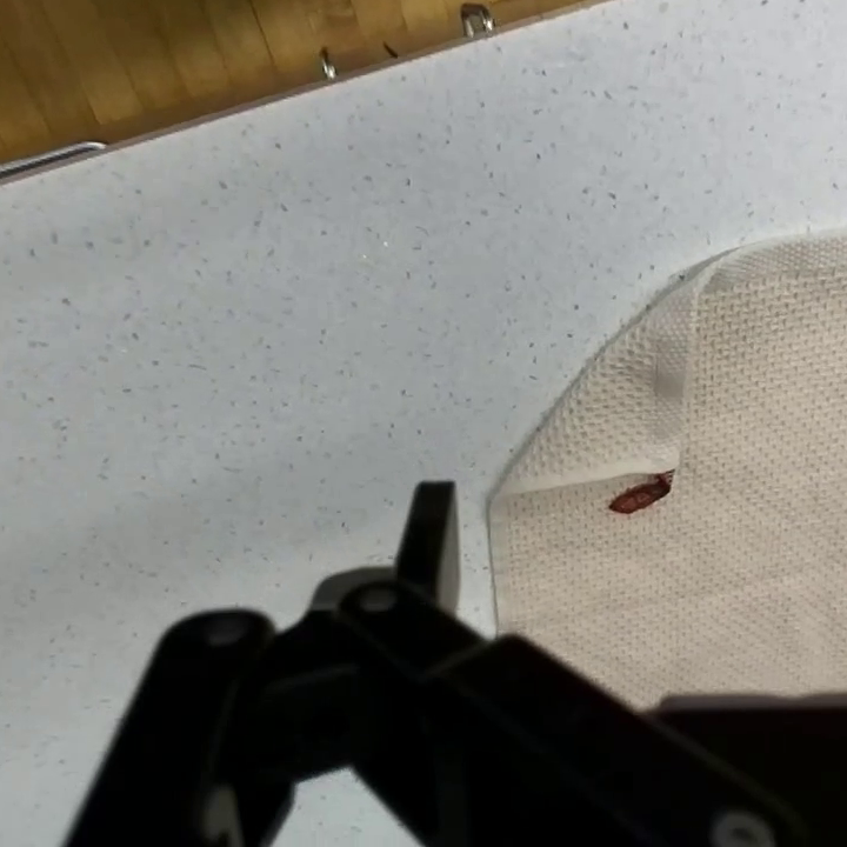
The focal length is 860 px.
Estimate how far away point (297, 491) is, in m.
0.398
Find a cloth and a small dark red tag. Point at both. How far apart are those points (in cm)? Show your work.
Cloth: pixel (802, 413), depth: about 43.7 cm
Small dark red tag: pixel (640, 493), depth: about 43.3 cm
Offset in the image plane: about 9.2 cm
Depth offset = 43.7 - 43.3 = 0.4 cm
Distance = sqrt(offset in the image plane^2 + depth offset^2) = sqrt(9.2^2 + 0.4^2) = 9.2 cm
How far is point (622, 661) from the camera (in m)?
0.482
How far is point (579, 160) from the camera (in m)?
0.360
